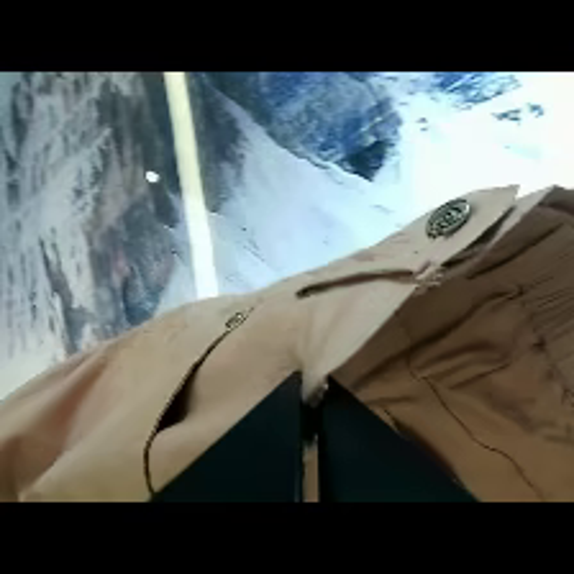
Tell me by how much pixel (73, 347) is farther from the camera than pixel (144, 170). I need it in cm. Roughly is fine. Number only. 6
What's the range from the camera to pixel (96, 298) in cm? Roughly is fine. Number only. 43
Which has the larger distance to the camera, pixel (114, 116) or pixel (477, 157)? pixel (114, 116)
